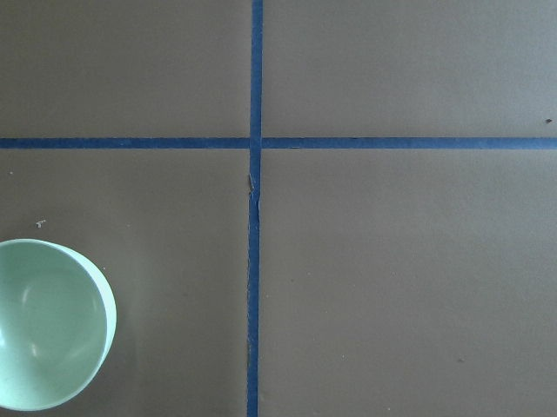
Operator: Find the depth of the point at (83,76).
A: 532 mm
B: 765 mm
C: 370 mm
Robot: C
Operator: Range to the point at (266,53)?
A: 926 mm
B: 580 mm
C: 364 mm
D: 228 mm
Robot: C
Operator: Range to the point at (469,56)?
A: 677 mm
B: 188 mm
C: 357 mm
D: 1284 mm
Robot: C
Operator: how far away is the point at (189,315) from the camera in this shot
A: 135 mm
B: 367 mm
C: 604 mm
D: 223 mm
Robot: B
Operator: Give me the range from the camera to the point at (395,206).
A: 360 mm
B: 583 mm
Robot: A
